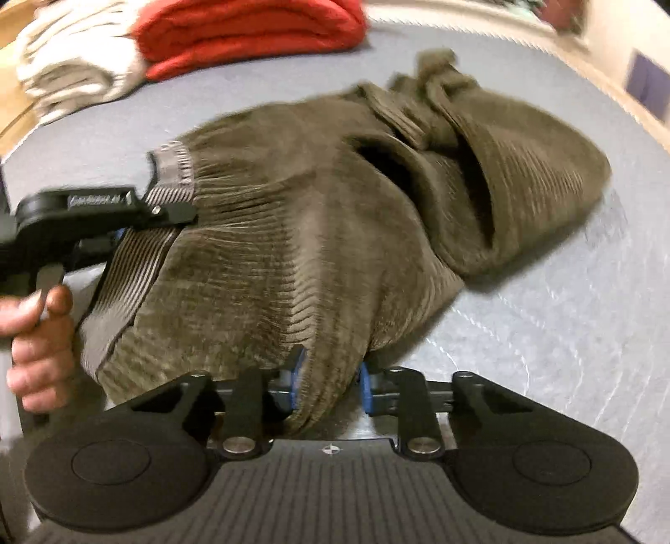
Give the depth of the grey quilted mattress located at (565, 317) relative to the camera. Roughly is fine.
approximately 19 centimeters

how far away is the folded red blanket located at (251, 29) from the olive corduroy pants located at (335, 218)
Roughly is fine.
approximately 65 centimeters

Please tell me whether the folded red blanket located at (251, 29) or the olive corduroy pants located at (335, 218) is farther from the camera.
the folded red blanket

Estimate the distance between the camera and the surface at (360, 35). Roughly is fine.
approximately 54 centimeters

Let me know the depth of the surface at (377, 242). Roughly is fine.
approximately 17 centimeters

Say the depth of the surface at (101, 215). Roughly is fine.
approximately 15 centimeters

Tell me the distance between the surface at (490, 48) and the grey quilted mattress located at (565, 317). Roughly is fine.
approximately 93 centimeters

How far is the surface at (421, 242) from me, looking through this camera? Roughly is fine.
approximately 18 centimeters

